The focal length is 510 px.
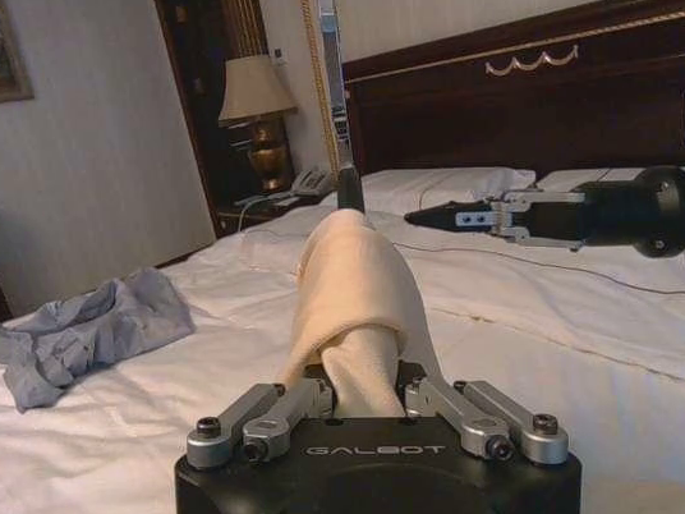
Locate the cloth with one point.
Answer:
[350,278]

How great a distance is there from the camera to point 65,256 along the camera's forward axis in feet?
10.857

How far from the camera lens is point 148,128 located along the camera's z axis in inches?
142.01

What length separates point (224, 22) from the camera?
132.25 inches

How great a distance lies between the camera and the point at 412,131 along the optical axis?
227.7cm

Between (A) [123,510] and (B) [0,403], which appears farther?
(B) [0,403]

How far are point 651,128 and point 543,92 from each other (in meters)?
0.374

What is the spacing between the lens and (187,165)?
151.06 inches

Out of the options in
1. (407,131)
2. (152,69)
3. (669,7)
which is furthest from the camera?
(152,69)

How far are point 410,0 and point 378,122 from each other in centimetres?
53.1

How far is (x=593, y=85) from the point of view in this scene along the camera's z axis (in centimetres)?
168.8

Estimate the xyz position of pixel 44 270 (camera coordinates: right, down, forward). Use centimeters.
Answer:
(-194.5, 8.7, 322.6)

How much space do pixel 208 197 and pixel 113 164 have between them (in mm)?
724

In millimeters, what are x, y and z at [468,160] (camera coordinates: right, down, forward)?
(528, -406, 2125)

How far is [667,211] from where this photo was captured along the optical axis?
0.352m

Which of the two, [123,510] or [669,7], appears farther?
[669,7]

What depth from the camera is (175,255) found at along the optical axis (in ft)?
12.626

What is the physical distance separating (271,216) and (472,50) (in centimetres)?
111.7
